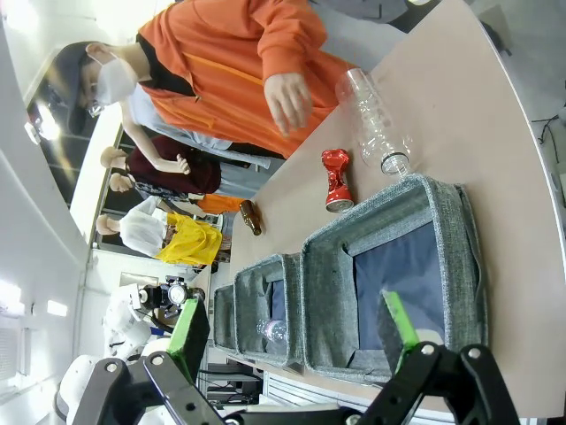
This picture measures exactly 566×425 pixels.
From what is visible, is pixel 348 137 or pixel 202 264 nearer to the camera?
pixel 348 137

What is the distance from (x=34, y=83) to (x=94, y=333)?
403.1 cm

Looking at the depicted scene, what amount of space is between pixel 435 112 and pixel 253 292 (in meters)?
0.64

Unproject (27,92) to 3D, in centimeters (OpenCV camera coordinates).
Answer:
(-365.6, -180.2, 326.7)

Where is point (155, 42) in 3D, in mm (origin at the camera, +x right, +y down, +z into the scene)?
(-322, -440, 675)

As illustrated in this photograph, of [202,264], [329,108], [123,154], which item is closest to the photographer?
[329,108]

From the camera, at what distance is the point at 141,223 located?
2507mm

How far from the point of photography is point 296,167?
2.788ft

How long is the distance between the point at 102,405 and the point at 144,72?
2.825 feet

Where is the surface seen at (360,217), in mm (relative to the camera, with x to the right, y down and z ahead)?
(104, -2, 428)

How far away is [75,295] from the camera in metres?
4.28

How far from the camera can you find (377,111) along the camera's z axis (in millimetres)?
525

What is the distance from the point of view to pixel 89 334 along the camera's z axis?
4367mm

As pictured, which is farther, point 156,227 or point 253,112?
point 156,227

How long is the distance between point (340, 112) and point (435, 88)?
0.928 ft

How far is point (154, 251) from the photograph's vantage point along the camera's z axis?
8.297ft

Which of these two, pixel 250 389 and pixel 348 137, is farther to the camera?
pixel 250 389

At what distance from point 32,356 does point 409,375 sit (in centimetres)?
402.9

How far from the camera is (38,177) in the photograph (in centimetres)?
262.7

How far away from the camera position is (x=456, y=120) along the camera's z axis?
37.7 cm

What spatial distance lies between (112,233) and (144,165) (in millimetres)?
909

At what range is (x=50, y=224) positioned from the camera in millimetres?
3130

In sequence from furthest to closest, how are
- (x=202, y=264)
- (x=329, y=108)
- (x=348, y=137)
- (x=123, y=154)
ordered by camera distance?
(x=202, y=264) > (x=123, y=154) > (x=329, y=108) > (x=348, y=137)
